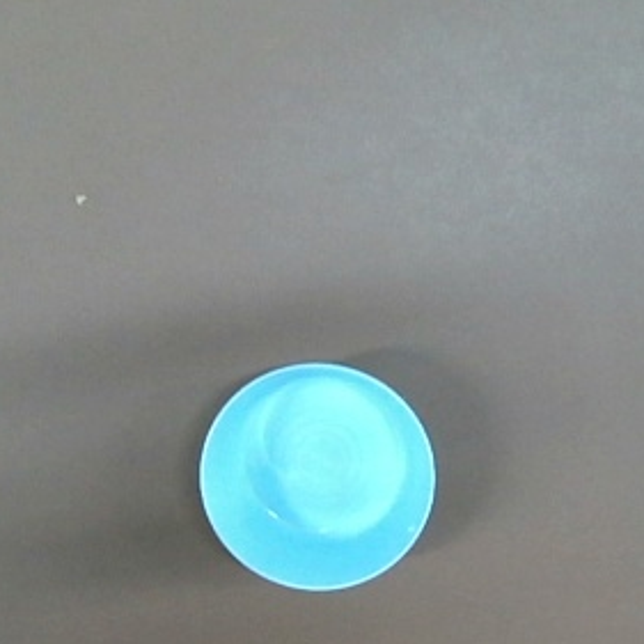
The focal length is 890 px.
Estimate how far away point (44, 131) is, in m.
0.459
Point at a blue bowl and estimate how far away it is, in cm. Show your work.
Position in the image: (315, 480)
Edge pixels: (198, 476), (436, 476)
Size in pixels = 436 - 198 = 238 px
Physical size ≈ 12.5 cm
Distance from the camera = focal length * physical size / size in pixels = 890 * 12.5 / 238 = 46.7 cm
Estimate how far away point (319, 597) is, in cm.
51.5
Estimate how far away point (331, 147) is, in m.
0.461
